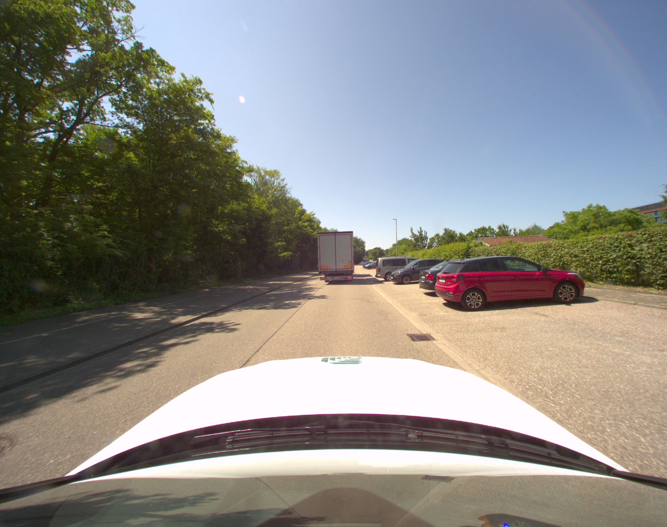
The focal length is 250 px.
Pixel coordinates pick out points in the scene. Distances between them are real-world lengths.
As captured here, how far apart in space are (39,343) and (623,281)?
1623cm

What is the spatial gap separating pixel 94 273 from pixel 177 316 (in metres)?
5.93

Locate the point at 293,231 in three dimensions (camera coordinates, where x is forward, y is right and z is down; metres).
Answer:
(38.80, -7.00, -4.71)

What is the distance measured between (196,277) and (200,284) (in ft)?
2.93

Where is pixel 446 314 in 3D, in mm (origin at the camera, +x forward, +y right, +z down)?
(6837, 2954, 1419)

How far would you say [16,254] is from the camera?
25.5 ft

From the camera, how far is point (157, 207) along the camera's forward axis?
13.7 m

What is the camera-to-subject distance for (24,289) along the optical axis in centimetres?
792

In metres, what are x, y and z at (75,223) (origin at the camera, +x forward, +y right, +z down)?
(8.97, -9.44, -1.36)

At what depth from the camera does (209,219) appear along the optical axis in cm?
1629

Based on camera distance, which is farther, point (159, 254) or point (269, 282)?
point (269, 282)

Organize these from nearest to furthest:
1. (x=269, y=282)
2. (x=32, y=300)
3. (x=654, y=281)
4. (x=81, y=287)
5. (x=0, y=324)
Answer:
(x=0, y=324)
(x=654, y=281)
(x=32, y=300)
(x=81, y=287)
(x=269, y=282)

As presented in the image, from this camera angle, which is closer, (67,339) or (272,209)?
(67,339)

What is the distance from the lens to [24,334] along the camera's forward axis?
580cm

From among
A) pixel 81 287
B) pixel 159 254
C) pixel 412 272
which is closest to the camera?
pixel 81 287

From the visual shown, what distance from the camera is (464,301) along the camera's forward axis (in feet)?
23.4

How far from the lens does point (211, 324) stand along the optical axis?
6.91 metres

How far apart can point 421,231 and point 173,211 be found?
34.5 meters

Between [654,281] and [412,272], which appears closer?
[654,281]

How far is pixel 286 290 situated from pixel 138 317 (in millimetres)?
8190

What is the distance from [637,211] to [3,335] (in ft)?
168

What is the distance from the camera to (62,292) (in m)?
9.69

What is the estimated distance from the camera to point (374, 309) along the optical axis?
26.5 feet
